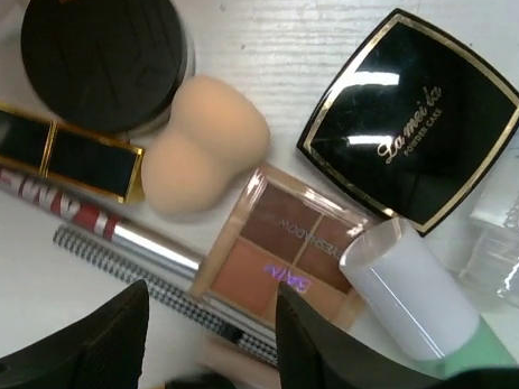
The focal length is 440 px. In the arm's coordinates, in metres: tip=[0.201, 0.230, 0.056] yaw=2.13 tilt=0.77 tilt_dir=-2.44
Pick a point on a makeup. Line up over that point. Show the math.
Makeup: pixel (263, 239)
Spot straight below the gripper: (227, 272)
Gap right in the image ~ 0.015 m
Gap up in the image ~ 0.015 m
Image right, in the arm's axes = (cos(yaw), sin(yaw)) = (cos(2.13), sin(2.13)) = (-0.531, 0.848)
Image up, in the arm's axes = (-sin(yaw), cos(yaw)) = (-0.848, -0.531)
Move = gap right * image right + gap up * image up = 0.015 * (-0.531, 0.848) + 0.015 * (-0.848, -0.531) = (-0.021, 0.005) m
Goal = tip + move = (0.201, 0.230) + (-0.021, 0.005) = (0.180, 0.235) m
Distance to move = sqrt((-0.021)**2 + 0.005**2) = 0.022 m
Already lined up (within 0.02 m)? 0.022 >= 0.02, so no
